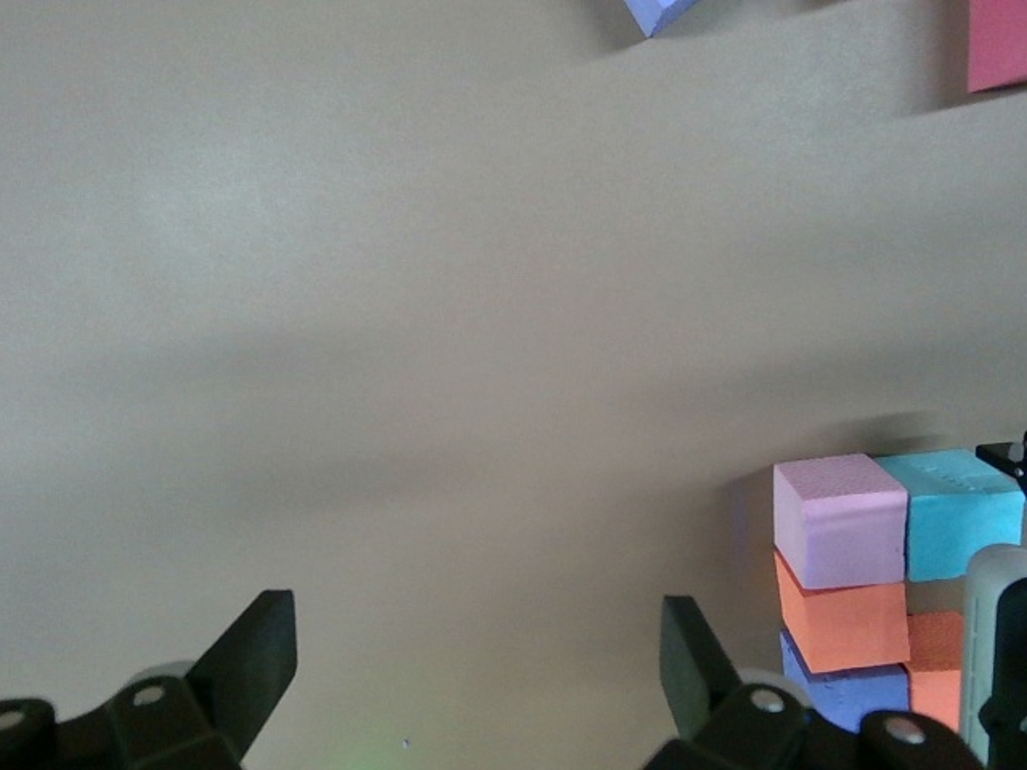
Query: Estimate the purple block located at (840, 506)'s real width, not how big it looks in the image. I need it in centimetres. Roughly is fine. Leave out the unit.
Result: 8
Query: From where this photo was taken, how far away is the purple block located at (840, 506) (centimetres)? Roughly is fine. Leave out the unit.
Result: 37
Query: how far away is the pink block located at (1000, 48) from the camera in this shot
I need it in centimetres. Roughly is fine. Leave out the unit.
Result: 32
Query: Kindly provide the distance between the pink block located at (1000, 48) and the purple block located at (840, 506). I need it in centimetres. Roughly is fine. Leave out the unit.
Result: 26
